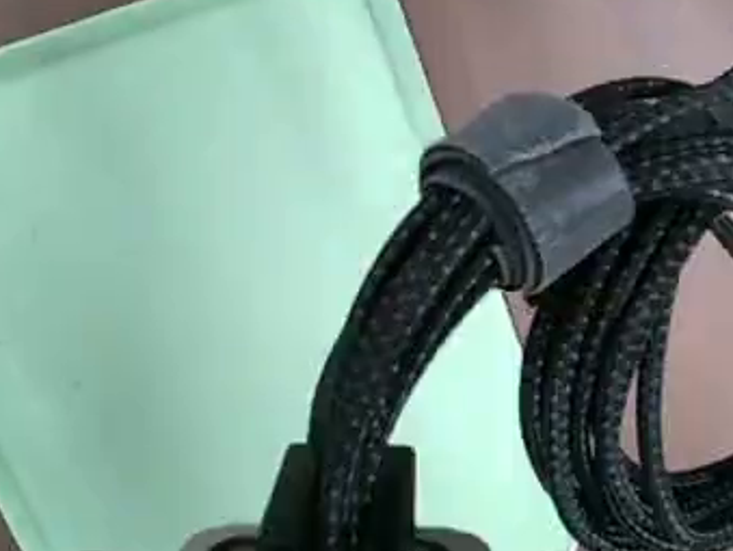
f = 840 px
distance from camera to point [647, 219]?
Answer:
approx. 160 mm
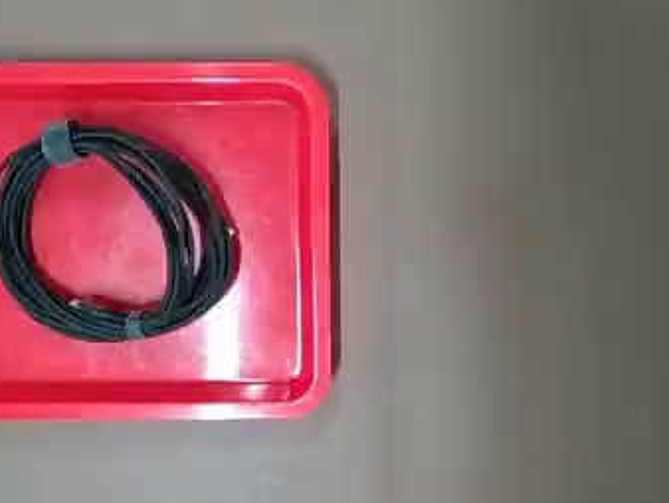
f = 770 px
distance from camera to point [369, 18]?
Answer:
approx. 586 mm
